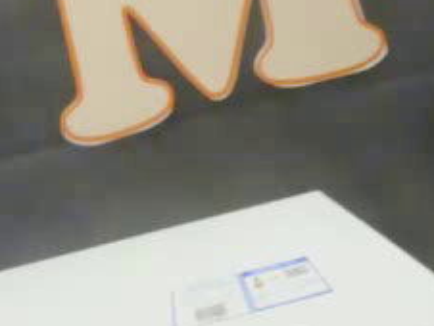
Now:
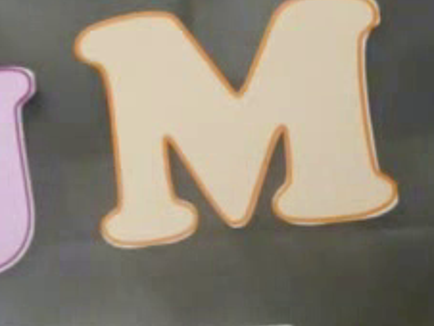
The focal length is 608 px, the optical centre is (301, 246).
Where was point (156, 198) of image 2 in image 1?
[122, 79]
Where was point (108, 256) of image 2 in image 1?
[65, 163]
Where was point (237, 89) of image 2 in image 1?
out of view
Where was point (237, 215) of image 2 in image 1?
[217, 86]
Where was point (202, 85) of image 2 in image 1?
out of view
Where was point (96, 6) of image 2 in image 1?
out of view
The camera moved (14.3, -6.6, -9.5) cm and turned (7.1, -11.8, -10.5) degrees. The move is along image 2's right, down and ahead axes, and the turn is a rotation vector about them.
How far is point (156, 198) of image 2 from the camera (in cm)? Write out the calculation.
Same point in image 1: (122, 79)
Lens distortion: too large to triangulate
Estimated depth ≈ 71.5 cm
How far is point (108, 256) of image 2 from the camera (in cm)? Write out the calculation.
Same point in image 1: (65, 163)
Lens distortion: too large to triangulate
Estimated depth ≈ 73.8 cm
